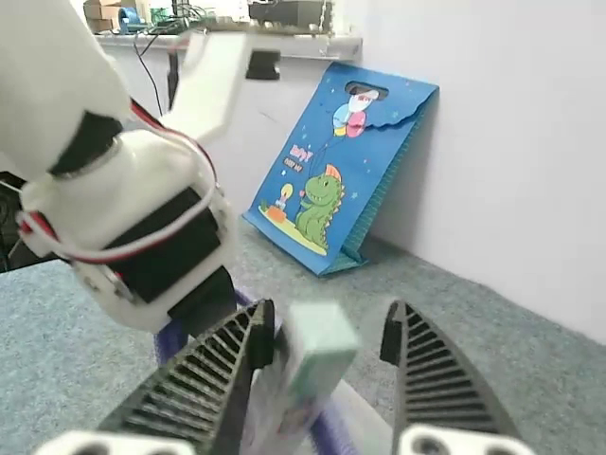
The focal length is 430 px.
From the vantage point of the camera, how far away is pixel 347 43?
0.58 m

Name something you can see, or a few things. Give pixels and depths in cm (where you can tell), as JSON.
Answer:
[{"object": "mint eraser", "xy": [320, 355]}, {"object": "gift bag", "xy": [341, 190], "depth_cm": 54.7}]

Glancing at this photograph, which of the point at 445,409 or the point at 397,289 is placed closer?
the point at 445,409

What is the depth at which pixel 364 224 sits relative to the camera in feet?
1.74

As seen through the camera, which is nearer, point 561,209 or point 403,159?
point 561,209

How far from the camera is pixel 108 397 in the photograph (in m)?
0.35

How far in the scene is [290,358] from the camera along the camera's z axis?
0.13m

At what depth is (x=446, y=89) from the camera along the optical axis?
1.650 feet

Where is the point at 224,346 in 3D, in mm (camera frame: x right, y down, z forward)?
(-22, 29, 106)

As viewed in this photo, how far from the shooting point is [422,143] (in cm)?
54.6

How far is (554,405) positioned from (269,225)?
1.292 feet

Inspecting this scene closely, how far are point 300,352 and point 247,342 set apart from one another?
18 mm

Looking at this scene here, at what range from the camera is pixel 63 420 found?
1.086 feet

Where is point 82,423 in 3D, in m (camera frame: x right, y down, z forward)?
(-0.176, 0.150, 0.329)

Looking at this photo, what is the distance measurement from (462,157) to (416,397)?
464 millimetres

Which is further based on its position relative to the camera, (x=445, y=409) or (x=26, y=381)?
(x=26, y=381)

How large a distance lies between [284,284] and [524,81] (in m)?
0.34

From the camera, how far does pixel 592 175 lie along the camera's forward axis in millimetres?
407
